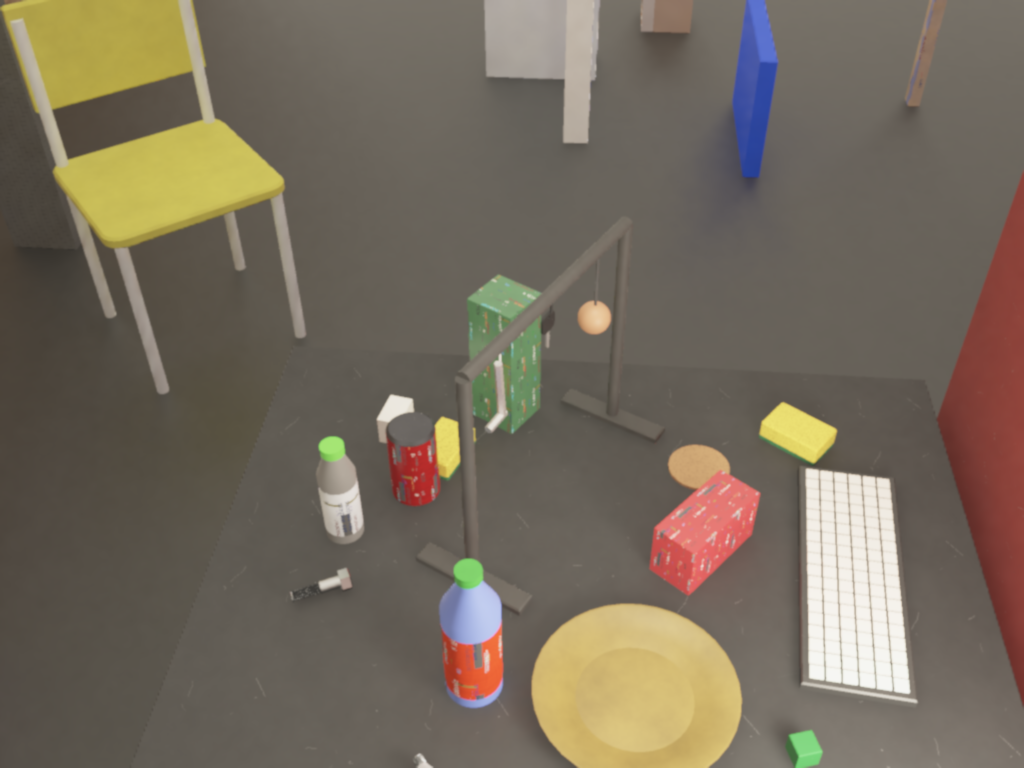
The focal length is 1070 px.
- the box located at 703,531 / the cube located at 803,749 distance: 0.9 feet
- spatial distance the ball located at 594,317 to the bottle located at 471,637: 1.5 feet
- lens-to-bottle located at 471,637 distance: 3.7 feet
